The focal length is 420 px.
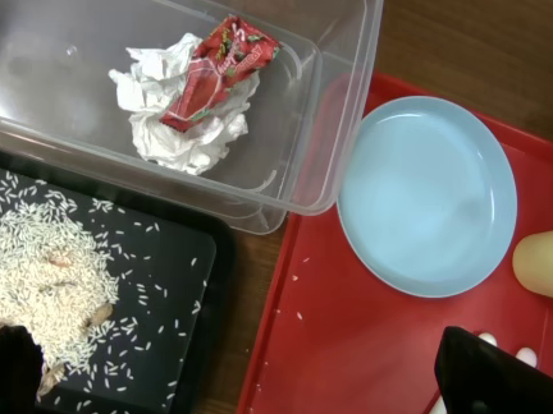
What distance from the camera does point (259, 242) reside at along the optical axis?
0.362 meters

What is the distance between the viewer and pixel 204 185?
25.6 cm

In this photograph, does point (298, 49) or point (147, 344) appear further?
point (298, 49)

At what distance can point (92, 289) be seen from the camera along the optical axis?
0.315 meters

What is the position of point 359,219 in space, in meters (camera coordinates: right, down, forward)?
(0.074, 0.011, 0.387)

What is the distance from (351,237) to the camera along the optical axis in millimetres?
378

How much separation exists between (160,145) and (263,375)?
0.676 feet

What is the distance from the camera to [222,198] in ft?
1.153

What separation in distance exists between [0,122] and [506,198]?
1.411 feet

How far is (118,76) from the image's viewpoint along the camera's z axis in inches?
11.85

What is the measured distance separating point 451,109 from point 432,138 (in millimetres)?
32

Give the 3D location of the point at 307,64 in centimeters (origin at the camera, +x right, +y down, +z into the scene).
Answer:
(2.8, -13.2, 38.7)

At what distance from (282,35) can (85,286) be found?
27.7cm

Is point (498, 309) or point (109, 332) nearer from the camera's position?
point (109, 332)

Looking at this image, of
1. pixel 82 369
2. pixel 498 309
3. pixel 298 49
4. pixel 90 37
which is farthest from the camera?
pixel 498 309

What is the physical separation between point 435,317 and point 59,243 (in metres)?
0.337

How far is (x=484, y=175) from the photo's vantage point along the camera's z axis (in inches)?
16.74

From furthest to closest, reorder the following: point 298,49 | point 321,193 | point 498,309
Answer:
point 498,309 → point 298,49 → point 321,193

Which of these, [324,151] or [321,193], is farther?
[324,151]

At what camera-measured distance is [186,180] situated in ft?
0.836

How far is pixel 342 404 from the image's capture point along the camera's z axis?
36.4cm

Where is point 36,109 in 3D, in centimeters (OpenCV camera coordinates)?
(-19.6, -8.0, 32.0)

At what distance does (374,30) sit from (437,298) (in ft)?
0.812
